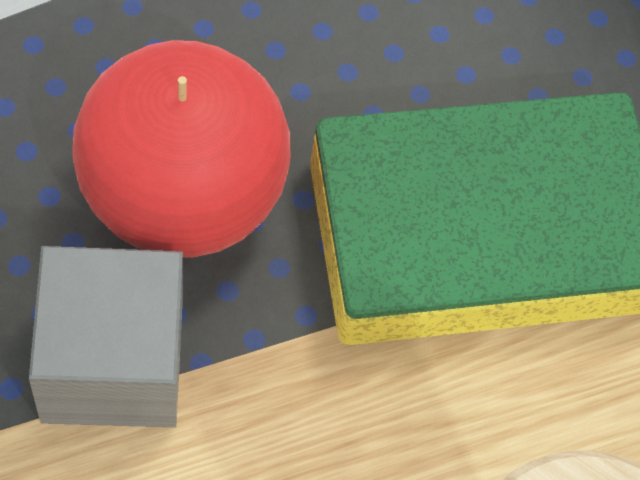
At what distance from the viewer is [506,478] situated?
0.317 meters

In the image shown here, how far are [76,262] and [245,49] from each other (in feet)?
0.410

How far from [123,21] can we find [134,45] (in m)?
0.011

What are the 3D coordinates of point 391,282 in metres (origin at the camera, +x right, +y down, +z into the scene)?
(0.022, 0.013, 0.469)

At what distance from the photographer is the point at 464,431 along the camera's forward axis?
0.481 meters

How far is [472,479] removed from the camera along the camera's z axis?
47.4 centimetres

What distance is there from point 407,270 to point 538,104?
7.8cm

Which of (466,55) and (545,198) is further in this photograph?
(466,55)

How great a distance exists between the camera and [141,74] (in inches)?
17.99

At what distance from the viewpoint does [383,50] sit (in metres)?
0.542

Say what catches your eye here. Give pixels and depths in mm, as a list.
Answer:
- sponge (479, 216): 482 mm

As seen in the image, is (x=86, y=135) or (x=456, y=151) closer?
(x=86, y=135)

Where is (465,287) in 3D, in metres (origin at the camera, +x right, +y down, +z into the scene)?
(0.046, 0.015, 0.470)

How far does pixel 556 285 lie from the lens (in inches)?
18.63

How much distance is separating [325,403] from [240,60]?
113 millimetres

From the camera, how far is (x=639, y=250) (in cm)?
48.1

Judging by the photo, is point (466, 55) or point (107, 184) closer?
point (107, 184)

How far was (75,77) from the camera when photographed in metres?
0.526
